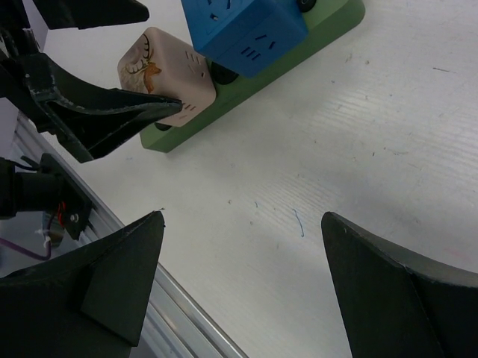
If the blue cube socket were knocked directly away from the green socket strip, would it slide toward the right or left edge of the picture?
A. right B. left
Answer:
B. left
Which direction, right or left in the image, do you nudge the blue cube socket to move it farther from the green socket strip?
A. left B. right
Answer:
A. left
